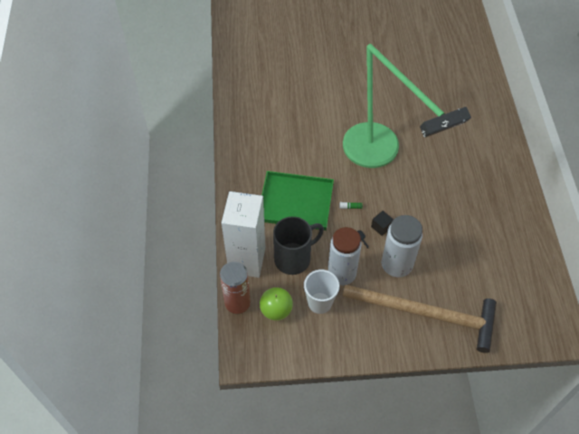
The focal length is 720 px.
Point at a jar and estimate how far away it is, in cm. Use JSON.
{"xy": [402, 246], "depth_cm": 142.1}
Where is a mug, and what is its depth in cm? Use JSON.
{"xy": [292, 238], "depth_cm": 155.2}
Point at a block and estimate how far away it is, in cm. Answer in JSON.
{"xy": [382, 222], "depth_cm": 156.4}
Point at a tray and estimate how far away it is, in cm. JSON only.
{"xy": [297, 197], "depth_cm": 163.6}
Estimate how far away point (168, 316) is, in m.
2.474
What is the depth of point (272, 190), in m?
1.647
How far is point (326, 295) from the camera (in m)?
1.503
